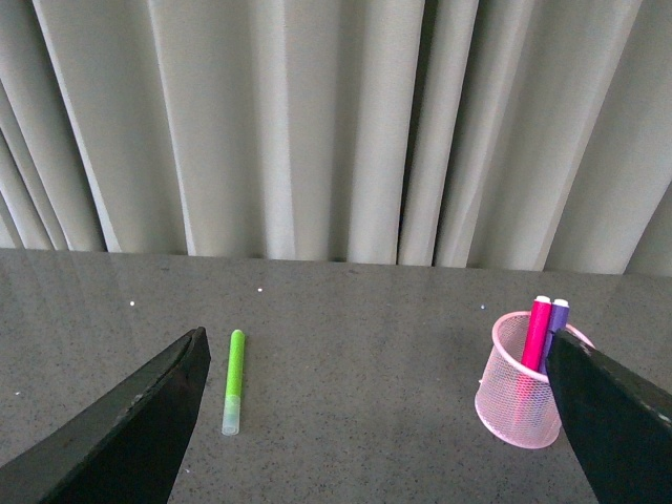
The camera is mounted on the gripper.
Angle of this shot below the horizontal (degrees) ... 30
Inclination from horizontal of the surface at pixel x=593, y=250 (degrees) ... 86
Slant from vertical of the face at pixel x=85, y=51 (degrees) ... 4
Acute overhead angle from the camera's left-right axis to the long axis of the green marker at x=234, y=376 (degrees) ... 82
